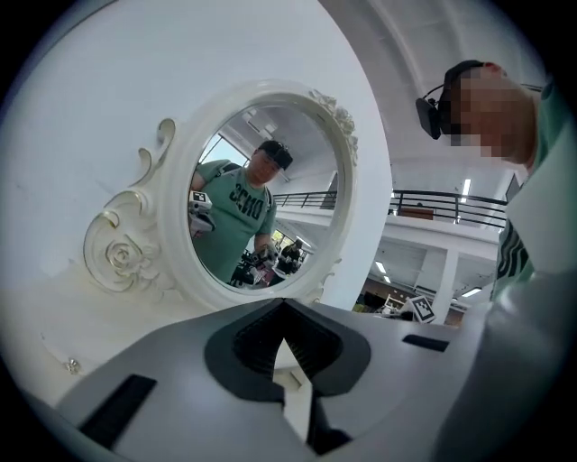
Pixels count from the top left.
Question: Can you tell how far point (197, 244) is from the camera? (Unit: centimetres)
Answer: 24.2 centimetres

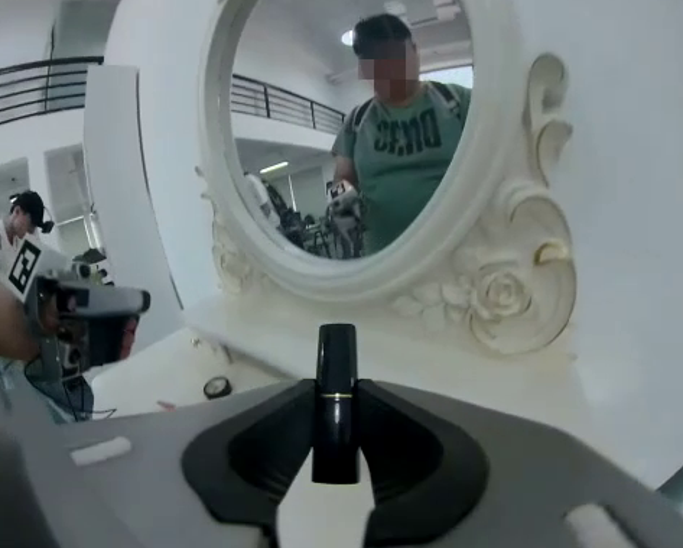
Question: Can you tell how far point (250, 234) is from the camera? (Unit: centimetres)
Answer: 38.8 centimetres

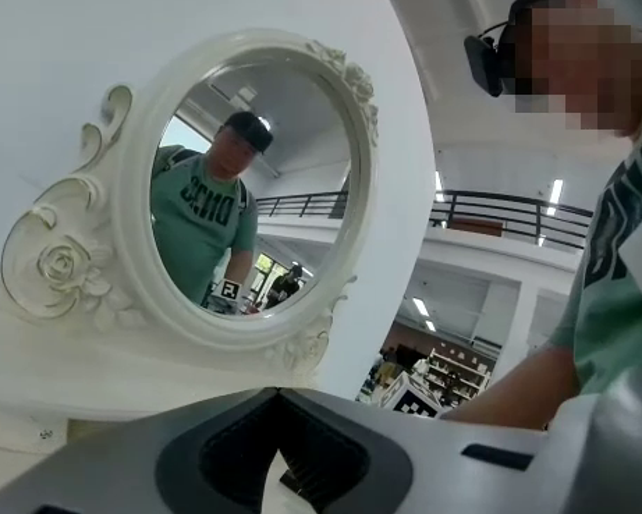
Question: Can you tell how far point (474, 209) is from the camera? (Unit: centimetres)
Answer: 306.8 centimetres

